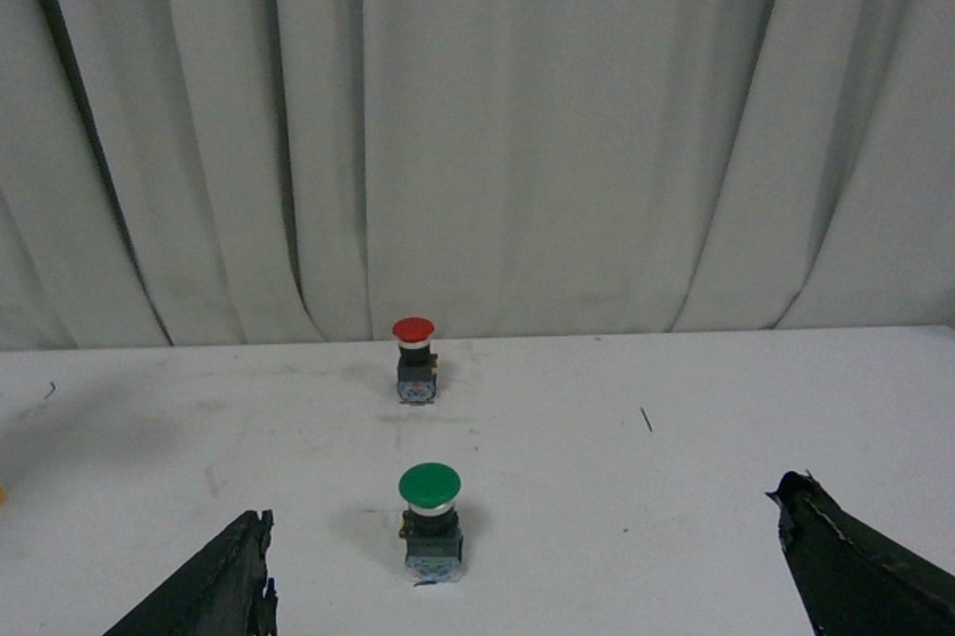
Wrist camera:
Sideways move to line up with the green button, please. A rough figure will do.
Something like 2 cm left.

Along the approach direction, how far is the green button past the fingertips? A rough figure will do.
Roughly 22 cm.

